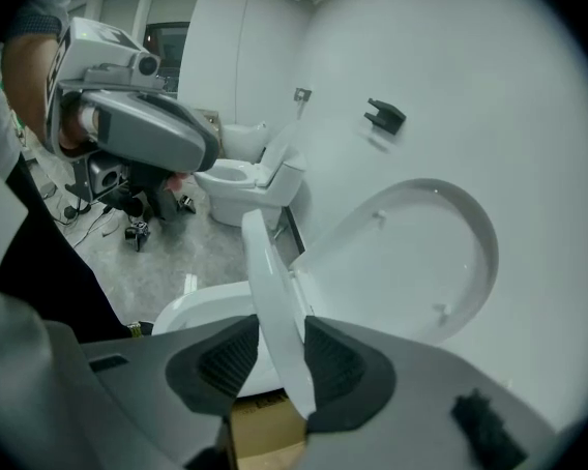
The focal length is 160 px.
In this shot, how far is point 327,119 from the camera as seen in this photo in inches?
37.99

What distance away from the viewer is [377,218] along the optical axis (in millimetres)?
374

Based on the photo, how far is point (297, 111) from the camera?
1.381m

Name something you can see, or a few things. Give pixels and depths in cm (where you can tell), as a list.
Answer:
- raised lid (416,252): 29.3 cm
- toilet seat (266,273)
- bowl (199,311): 41.2 cm

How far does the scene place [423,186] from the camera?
0.274 metres

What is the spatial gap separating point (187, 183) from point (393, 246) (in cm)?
169.4

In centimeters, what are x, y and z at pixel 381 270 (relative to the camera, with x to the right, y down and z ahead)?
(21.6, 8.6, 35.4)

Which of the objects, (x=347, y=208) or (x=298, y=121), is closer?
(x=347, y=208)

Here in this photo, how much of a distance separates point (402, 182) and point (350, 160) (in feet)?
1.917

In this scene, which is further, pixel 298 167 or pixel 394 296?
pixel 298 167

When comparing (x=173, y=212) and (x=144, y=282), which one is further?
(x=173, y=212)

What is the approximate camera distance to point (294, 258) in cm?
122.7

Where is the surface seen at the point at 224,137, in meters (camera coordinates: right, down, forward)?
(-0.873, -1.263, 1.698)

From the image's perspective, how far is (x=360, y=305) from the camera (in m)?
0.382

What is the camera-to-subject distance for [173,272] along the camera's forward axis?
2.527 ft

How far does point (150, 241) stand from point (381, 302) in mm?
1281

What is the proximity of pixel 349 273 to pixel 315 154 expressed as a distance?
0.986m

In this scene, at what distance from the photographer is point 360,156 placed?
2.393ft
